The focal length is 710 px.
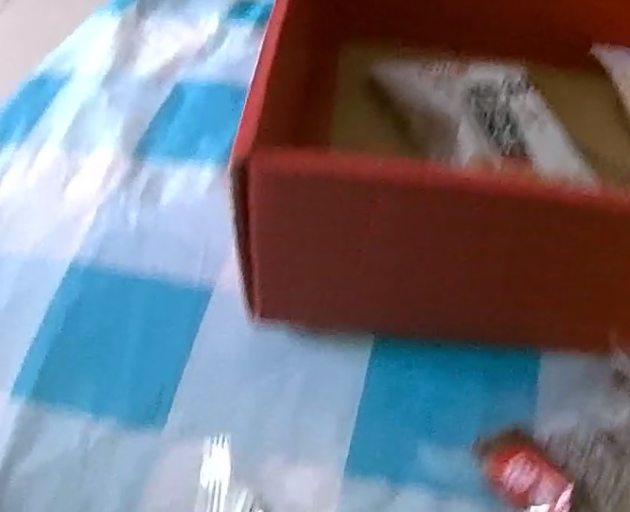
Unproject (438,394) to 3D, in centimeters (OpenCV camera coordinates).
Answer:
(3.8, 4.2, 21.5)

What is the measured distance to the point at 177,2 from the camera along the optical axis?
37.4cm

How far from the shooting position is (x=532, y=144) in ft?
0.836

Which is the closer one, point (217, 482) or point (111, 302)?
point (217, 482)

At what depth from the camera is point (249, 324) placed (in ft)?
0.756

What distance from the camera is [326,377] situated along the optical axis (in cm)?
21.8

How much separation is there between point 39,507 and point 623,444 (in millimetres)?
175

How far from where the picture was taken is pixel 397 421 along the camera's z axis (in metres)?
0.209

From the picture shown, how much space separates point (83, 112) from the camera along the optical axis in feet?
0.999

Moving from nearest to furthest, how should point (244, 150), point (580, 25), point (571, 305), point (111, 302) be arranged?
point (244, 150), point (571, 305), point (111, 302), point (580, 25)

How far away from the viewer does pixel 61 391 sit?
0.705 ft

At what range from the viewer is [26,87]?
0.322 metres

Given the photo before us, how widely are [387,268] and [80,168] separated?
0.147m

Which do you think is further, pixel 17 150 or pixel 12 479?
pixel 17 150

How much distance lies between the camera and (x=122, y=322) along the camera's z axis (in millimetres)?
231

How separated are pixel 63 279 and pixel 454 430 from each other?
0.474 ft

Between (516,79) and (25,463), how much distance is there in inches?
9.33

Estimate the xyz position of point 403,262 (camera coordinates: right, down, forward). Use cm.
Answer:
(2.5, 0.2, 19.7)

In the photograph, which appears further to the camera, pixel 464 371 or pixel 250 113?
pixel 464 371

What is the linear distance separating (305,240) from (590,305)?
88 millimetres

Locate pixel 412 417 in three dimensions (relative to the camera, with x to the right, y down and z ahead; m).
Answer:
(0.030, 0.049, 0.209)

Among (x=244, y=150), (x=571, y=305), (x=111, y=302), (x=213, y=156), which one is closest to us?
(x=244, y=150)

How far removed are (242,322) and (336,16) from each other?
17.4 cm
